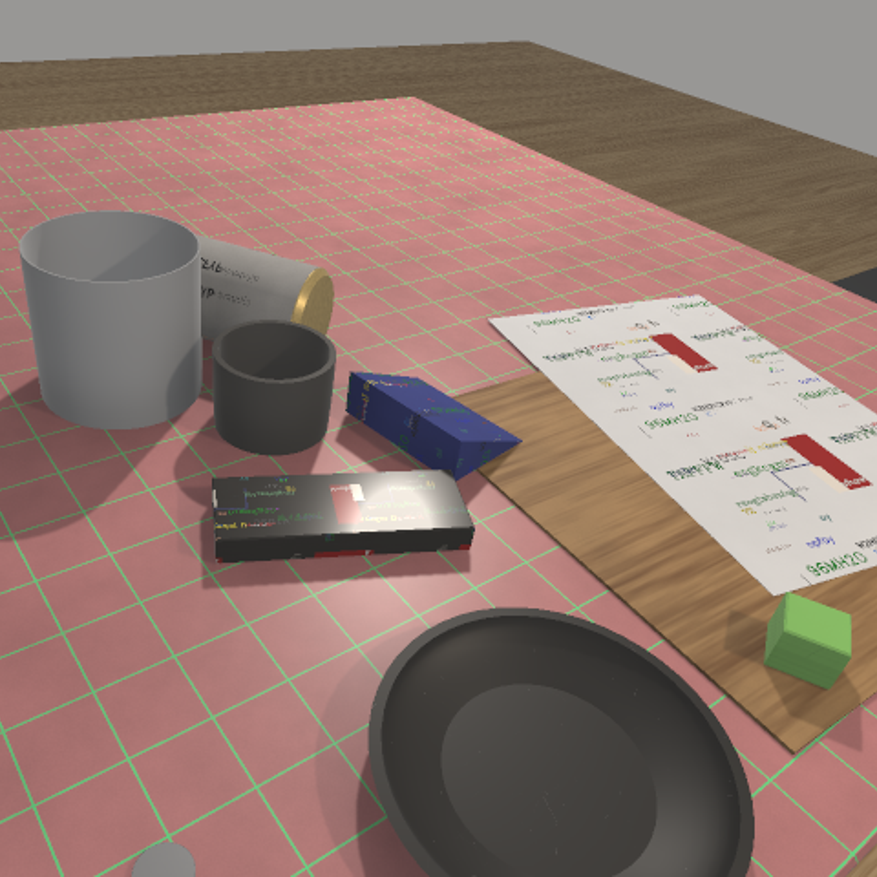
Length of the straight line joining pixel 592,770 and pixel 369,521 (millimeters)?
152mm
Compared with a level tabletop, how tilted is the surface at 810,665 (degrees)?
90°
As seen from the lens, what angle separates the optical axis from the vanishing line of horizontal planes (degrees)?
35°
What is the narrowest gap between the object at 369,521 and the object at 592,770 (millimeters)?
54mm
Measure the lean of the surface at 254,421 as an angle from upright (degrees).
1°
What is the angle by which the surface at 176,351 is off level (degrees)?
90°
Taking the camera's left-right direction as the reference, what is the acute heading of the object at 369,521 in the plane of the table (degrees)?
15°
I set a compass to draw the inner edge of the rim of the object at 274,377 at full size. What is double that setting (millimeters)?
63mm
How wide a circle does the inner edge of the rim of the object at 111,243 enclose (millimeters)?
95mm
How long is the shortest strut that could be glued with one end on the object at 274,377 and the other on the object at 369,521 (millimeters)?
36mm
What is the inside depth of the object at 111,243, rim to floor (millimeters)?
92mm
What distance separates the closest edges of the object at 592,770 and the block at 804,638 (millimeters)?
56mm
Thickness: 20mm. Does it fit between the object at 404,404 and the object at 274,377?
no
